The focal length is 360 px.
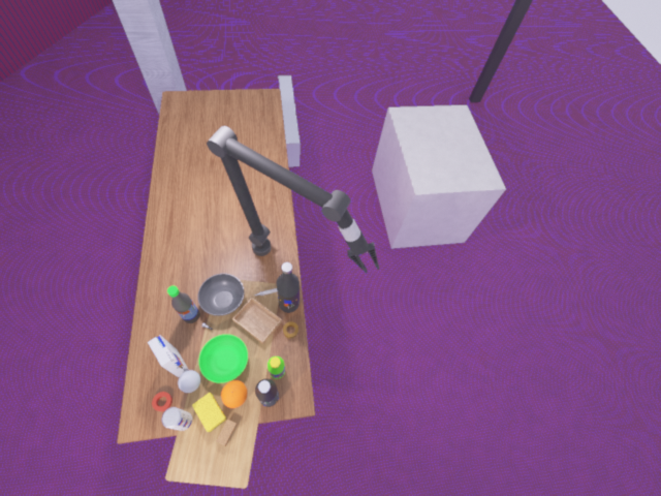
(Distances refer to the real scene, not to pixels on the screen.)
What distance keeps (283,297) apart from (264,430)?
1132 millimetres

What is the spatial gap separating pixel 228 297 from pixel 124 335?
1.214 metres

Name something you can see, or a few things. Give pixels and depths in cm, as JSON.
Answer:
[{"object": "ball", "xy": [189, 381], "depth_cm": 113.9}, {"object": "can", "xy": [177, 419], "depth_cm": 102.4}, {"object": "bottle", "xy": [276, 367], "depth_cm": 112.2}]

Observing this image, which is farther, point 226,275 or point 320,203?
point 226,275

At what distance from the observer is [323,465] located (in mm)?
1909

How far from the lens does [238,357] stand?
4.087 ft

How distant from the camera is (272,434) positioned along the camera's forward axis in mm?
1961

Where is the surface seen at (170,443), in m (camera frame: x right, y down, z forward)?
(-0.833, 1.022, 1.904)

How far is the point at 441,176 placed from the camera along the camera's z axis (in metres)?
2.138

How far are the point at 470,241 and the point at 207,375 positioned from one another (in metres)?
2.119

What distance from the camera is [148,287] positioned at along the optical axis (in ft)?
4.421

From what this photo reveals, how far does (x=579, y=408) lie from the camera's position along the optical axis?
215.1 cm

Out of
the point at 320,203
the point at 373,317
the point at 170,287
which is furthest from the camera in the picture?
the point at 373,317

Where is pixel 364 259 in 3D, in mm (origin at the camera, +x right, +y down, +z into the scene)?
(233, 82, 2533)

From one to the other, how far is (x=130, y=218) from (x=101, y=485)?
1.591 metres

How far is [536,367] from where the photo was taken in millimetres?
2253

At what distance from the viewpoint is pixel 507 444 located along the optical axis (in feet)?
6.645

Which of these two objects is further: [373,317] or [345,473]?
[373,317]
